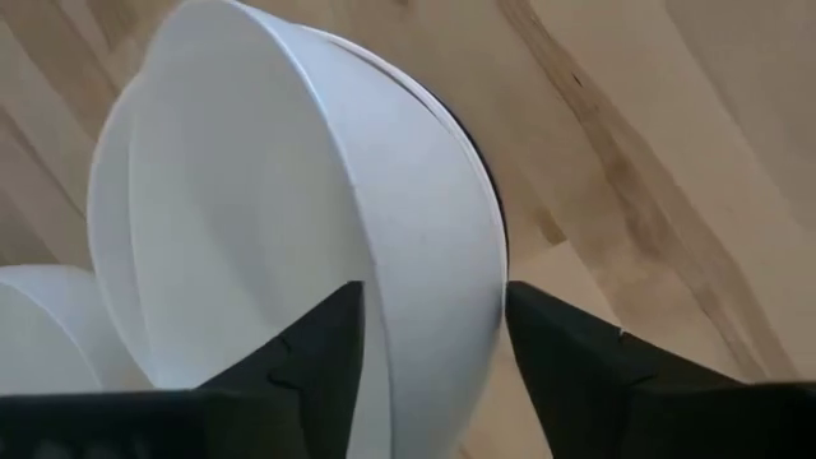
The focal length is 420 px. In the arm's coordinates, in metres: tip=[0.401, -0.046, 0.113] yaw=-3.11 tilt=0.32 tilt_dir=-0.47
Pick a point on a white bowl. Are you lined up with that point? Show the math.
White bowl: pixel (64, 352)
Where the gripper would land: (447, 297)
Gap right in the image ≈ -0.234 m
Gap up in the image ≈ -0.081 m
Image right, in the arm's axes = (cos(yaw), sin(yaw)) = (cos(-3.11), sin(-3.11)) = (-1.000, -0.032)
Image up, in the arm's axes = (-sin(yaw), cos(yaw)) = (0.032, -1.000)
Move = gap right * image right + gap up * image up = -0.234 * (-1.000, -0.032) + (-0.081) * (0.032, -1.000) = (0.231, 0.088) m
Goal = tip + move = (0.401, -0.046) + (0.231, 0.088) = (0.632, 0.042) m
Length of the move = sqrt(0.231^2 + 0.088^2) = 0.247 m
Lined up (within 0.02 m)? 0.247 >= 0.02, so no
